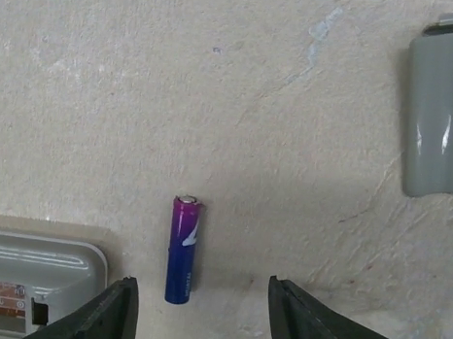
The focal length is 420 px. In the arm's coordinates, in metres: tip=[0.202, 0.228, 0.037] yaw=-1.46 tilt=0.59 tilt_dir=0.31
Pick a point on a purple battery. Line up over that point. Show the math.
Purple battery: pixel (185, 203)
Spot straight below the gripper: (211, 257)
Gap right in the picture ~ -0.009 m
Gap up in the picture ~ 0.025 m
Picture right, in the arm's axes = (cos(yaw), sin(yaw)) = (cos(-1.46), sin(-1.46)) = (0.111, -0.994)
Picture up, in the arm's axes = (-sin(yaw), cos(yaw)) = (0.994, 0.111)
Move = gap right * picture right + gap up * picture up = -0.009 * (0.111, -0.994) + 0.025 * (0.994, 0.111) = (0.024, 0.012) m
Goal = tip + move = (0.202, 0.228) + (0.024, 0.012) = (0.226, 0.240) m
Length of the move = sqrt(0.024**2 + 0.012**2) = 0.027 m
Lined up before moving (within 0.02 m)? 0.027 >= 0.02, so no
